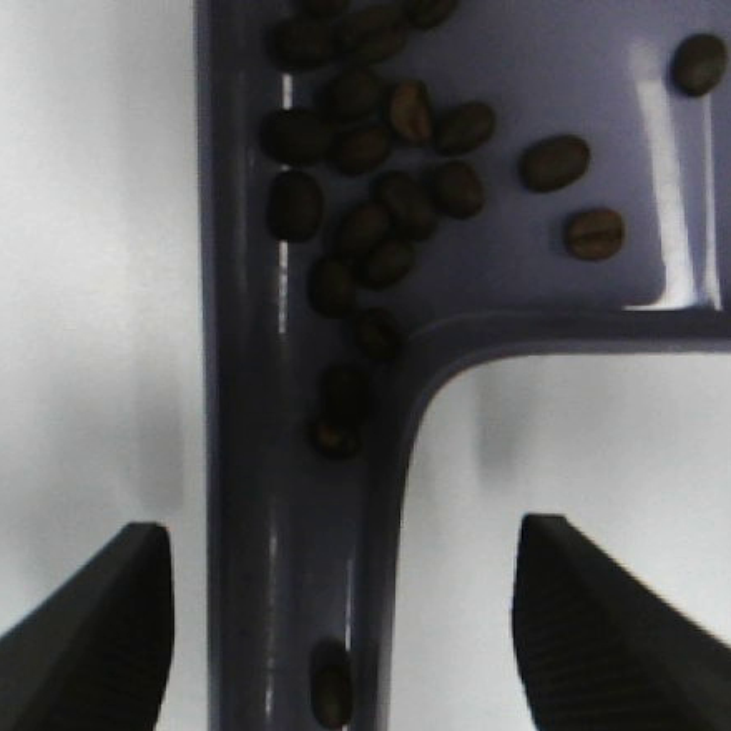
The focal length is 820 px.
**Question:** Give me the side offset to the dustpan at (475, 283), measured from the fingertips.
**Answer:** Right by 2.4 cm.

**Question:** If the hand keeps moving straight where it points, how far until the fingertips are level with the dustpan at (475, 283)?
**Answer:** 3.6 cm.

